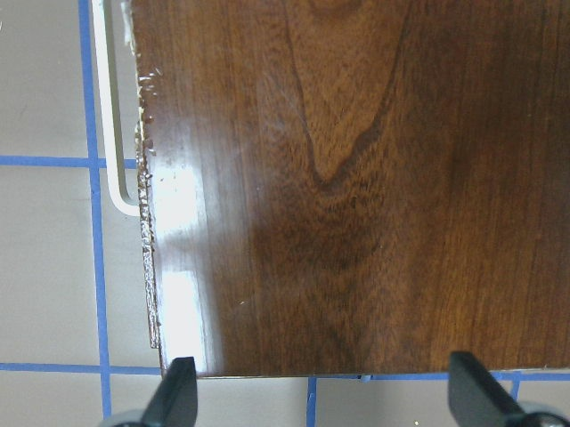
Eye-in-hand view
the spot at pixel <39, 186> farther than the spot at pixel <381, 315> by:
8 inches
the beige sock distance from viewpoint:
No beige sock visible
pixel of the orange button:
No orange button visible
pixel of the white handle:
<111, 141>
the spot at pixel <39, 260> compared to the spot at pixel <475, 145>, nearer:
The spot at pixel <475, 145>
